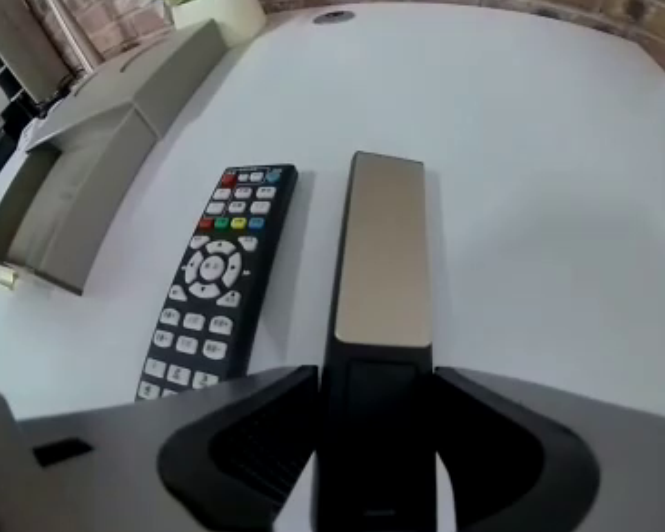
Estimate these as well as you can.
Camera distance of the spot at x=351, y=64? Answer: Around 0.224 meters.
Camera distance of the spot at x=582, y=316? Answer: Around 0.103 meters.
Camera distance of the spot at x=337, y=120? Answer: Around 0.189 meters.
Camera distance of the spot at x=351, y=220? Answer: Around 0.122 meters.
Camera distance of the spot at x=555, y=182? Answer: Around 0.133 meters.
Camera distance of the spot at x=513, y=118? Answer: Around 0.160 meters.
